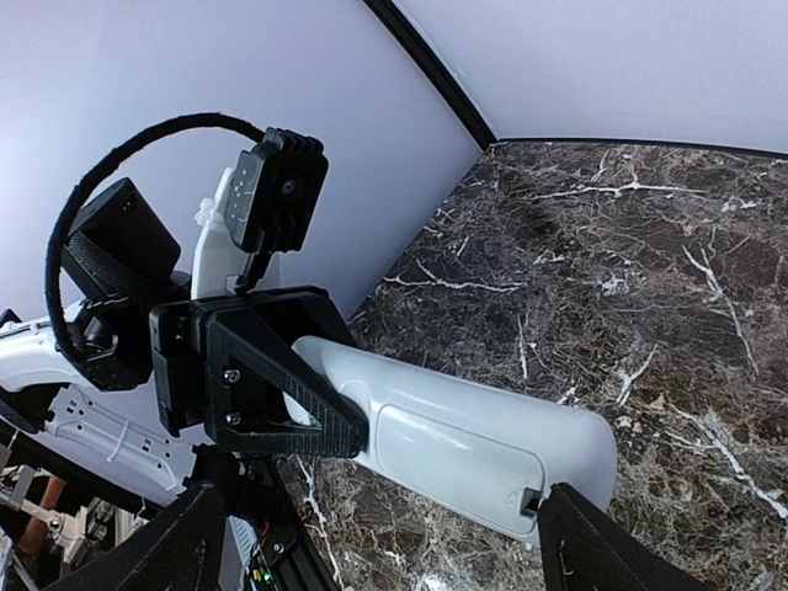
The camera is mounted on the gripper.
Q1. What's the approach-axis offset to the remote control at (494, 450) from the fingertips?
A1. 0.017 m

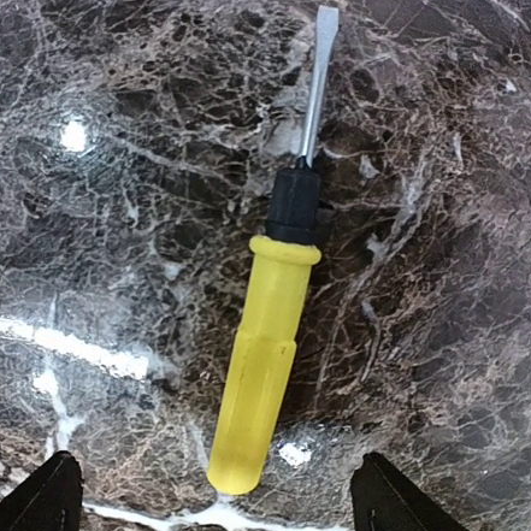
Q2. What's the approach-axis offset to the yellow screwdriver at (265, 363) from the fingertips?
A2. 0.023 m

